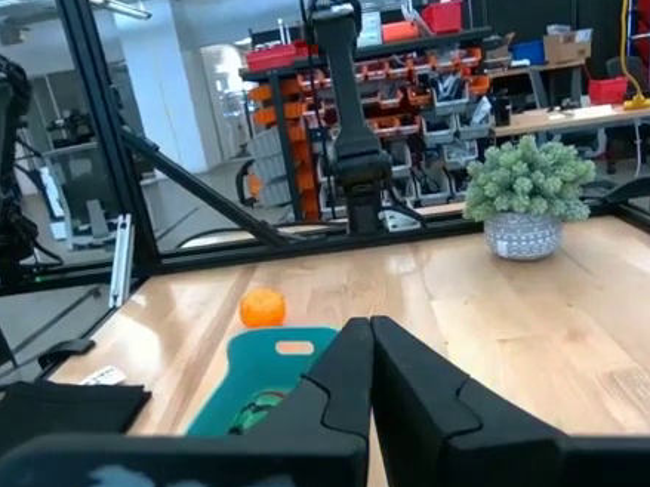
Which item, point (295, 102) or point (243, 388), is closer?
point (243, 388)

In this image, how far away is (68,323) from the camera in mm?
2823

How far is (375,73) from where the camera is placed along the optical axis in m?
2.07

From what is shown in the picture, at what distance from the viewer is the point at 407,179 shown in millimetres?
2258

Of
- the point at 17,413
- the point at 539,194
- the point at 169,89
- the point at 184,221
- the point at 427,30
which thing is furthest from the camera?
the point at 169,89

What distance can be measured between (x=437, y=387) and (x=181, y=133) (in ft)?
16.56

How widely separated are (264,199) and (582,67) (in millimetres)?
2398

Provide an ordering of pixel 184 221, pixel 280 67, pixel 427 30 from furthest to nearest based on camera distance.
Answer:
pixel 184 221 > pixel 280 67 > pixel 427 30

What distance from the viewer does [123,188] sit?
72.2cm

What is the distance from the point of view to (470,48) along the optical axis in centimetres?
204.4

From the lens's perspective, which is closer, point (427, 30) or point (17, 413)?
point (17, 413)

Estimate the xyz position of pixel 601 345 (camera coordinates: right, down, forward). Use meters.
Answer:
(0.234, 0.087, 0.405)

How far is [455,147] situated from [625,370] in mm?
1843

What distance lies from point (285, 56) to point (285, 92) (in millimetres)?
164

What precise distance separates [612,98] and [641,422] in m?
2.38

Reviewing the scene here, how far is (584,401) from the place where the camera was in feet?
1.13

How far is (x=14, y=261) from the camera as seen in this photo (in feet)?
2.54

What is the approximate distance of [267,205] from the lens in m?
2.76

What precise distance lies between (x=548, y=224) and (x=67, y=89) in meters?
4.67

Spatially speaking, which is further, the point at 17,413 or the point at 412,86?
the point at 412,86

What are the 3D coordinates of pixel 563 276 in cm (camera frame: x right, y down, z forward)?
(26.8, 3.7, 54.0)

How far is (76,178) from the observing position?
3.13m

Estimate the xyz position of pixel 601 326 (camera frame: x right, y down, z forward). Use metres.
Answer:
(0.249, 0.075, 0.431)
